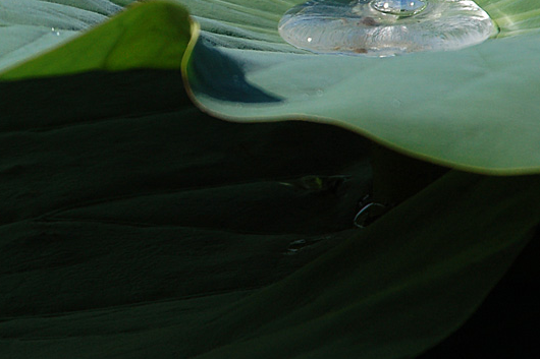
### what depth is the small water bead located at (385, 20) at
28.4 centimeters, roughly.

